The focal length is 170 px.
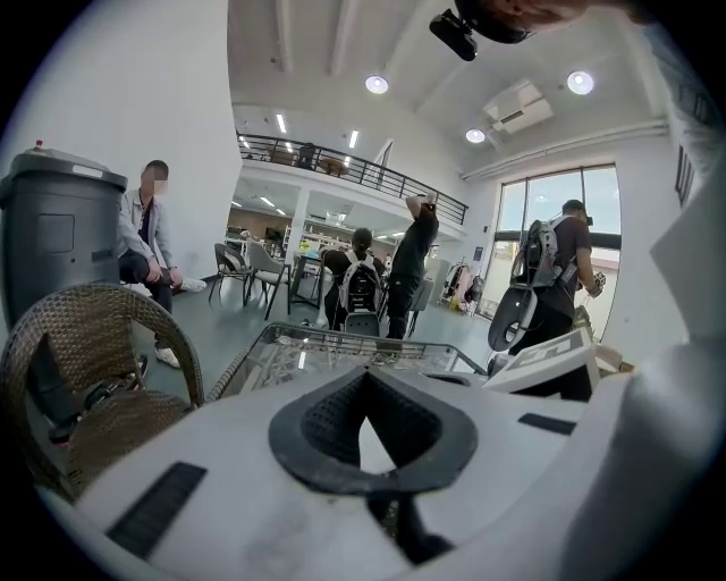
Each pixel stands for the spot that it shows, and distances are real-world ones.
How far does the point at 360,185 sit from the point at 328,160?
112.3 cm

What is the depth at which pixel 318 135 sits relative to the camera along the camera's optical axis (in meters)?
4.784

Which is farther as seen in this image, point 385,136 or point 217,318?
point 385,136

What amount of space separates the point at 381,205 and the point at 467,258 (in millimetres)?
3095

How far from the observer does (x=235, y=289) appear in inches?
84.74

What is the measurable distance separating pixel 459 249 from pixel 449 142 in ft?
11.653

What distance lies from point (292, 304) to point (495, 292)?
4.909m

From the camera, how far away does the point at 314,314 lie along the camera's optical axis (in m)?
2.098

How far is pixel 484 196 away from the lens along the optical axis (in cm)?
433.3

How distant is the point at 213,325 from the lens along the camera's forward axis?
4.080ft

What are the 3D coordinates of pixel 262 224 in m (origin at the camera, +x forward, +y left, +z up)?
(6.691, 4.478, 2.837)

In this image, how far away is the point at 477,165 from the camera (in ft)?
13.936

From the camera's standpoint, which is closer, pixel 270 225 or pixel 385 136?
pixel 385 136

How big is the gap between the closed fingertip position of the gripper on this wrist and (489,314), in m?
5.259

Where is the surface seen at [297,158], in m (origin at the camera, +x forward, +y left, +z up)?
(3.637, 1.702, 3.352)

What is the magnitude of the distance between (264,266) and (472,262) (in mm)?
5292

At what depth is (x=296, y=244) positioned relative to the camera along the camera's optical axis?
12.717ft

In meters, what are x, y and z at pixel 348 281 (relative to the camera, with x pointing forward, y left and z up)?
(1.360, 0.120, 0.049)

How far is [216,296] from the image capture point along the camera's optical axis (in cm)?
175.7

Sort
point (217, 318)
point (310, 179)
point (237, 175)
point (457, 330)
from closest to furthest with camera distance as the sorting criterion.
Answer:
point (217, 318), point (237, 175), point (457, 330), point (310, 179)

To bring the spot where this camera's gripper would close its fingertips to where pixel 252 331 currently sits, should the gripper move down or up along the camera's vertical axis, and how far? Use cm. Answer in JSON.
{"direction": "down", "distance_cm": 34.0}

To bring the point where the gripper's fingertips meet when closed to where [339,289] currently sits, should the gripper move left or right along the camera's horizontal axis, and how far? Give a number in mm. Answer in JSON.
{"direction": "left", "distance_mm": 216}

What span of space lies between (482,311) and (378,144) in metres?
6.148

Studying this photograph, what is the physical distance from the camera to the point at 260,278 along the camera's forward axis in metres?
1.661

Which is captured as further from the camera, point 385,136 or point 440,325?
point 385,136

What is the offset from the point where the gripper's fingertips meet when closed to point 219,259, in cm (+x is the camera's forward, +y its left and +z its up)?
(146.1, 162.1, 37.6)

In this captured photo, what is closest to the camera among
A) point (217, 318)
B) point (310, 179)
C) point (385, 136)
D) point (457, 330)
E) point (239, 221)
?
point (217, 318)
